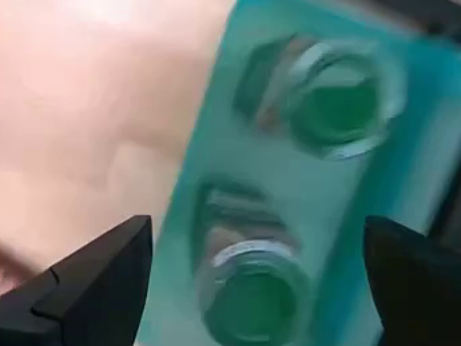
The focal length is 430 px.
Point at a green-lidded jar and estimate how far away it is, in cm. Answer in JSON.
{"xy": [251, 282], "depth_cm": 16.5}
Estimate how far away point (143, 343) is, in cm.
28.2
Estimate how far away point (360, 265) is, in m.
0.260
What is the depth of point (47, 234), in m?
0.263
